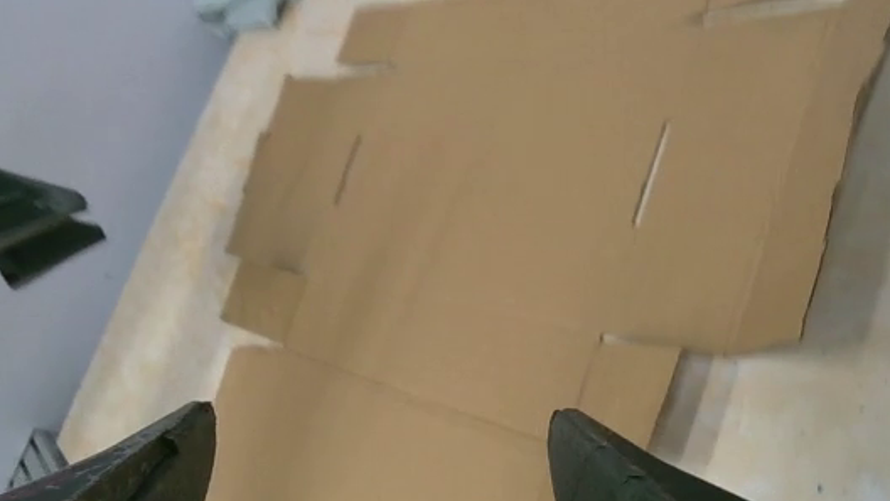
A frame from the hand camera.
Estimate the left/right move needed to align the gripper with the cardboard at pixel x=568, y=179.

right: 11 cm

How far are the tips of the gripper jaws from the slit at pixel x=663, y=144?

27 cm

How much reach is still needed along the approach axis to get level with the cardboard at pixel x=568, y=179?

23 cm

